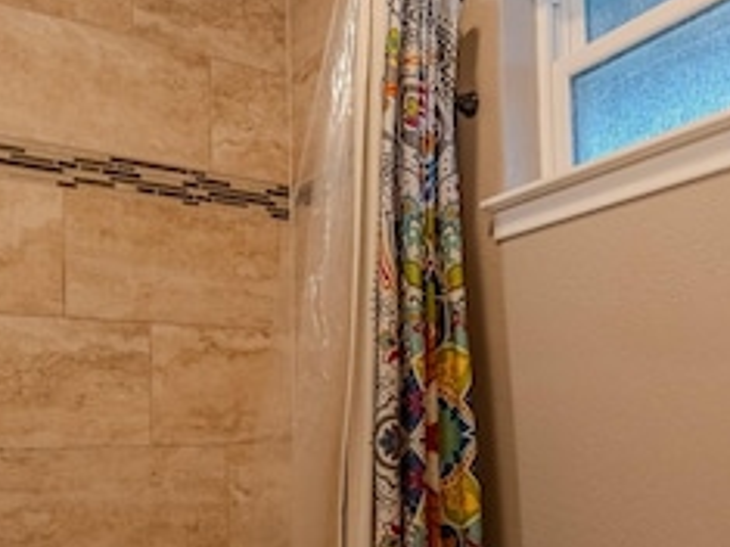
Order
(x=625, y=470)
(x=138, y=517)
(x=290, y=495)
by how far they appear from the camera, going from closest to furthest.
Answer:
(x=625, y=470), (x=290, y=495), (x=138, y=517)

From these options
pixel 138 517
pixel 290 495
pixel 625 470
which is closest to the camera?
pixel 625 470

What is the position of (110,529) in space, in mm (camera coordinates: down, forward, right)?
(655, 1882, -622)

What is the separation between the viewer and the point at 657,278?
1156mm

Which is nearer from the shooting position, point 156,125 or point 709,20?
point 709,20

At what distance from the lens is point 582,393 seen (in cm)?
127

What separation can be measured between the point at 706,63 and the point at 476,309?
60 centimetres

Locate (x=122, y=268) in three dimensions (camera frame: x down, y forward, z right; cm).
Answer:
(1, 203, -60)

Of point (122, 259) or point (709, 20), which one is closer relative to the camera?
point (709, 20)

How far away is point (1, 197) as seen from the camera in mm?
1925

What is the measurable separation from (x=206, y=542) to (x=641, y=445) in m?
1.29

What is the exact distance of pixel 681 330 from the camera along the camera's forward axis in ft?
3.64

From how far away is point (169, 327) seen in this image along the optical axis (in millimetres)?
2057

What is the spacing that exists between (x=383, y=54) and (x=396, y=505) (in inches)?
32.1

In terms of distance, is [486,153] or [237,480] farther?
[237,480]

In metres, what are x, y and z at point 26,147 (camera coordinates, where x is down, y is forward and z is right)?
(-0.27, 1.98, -0.79)

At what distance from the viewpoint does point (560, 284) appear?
1334 mm

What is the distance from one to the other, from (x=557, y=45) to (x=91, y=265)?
1.23 m

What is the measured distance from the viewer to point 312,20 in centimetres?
230

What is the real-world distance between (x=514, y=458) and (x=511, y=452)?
14 mm

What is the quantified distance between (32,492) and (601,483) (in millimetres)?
1344

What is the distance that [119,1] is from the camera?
7.10 feet

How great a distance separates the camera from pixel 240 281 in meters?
2.18
